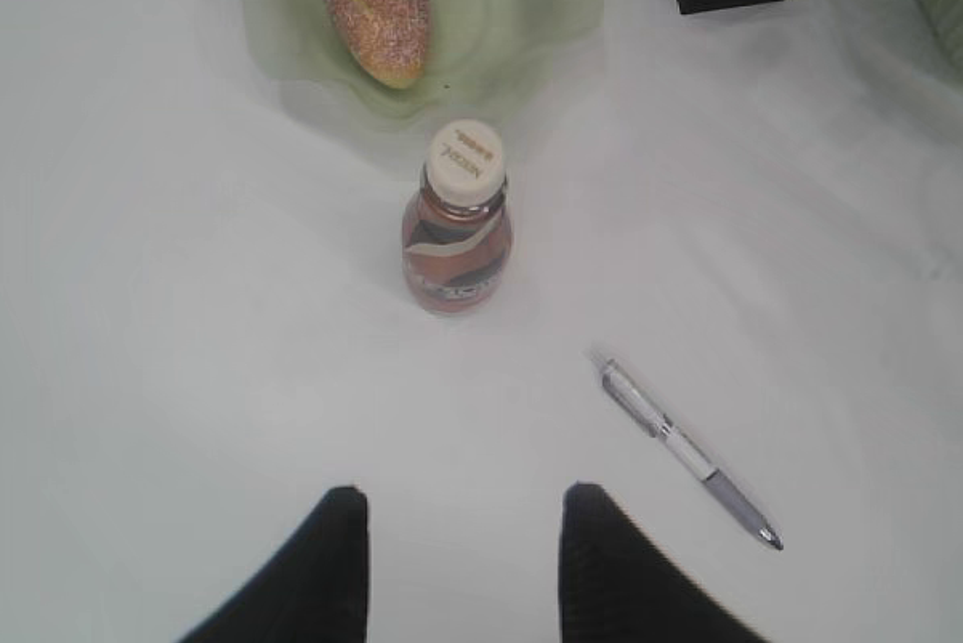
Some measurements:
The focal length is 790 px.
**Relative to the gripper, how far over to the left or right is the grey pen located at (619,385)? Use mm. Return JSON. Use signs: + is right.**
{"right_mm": 93}

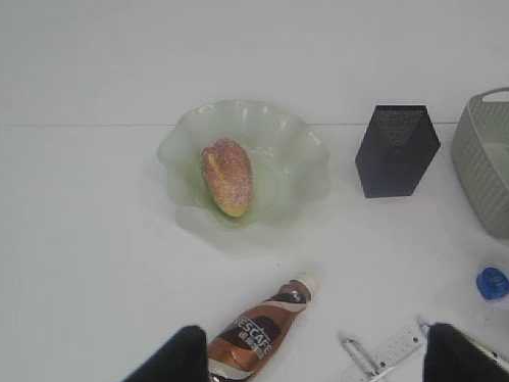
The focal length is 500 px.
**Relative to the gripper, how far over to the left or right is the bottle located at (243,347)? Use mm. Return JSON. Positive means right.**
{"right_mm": -69}

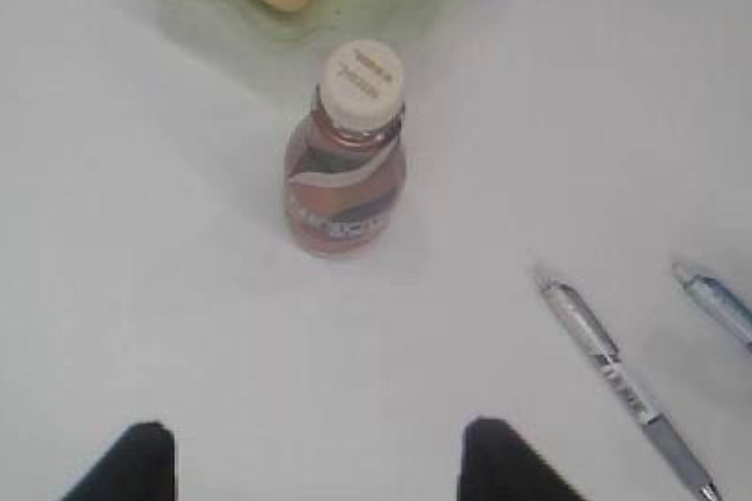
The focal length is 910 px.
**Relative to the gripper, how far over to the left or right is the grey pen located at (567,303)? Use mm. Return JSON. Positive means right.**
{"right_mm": 135}

